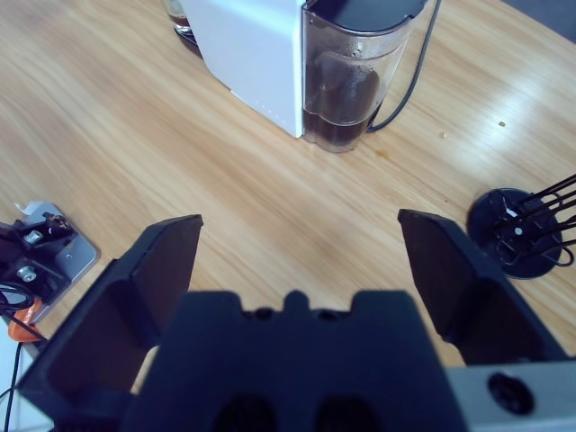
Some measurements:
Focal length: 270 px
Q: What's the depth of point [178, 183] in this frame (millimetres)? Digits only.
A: 351
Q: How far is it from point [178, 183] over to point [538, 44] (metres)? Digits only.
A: 0.585
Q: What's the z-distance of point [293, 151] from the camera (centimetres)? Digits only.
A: 36.1
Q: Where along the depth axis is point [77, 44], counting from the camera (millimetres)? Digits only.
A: 422
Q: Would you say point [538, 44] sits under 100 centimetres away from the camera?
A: Yes.
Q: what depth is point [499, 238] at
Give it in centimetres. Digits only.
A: 31.4
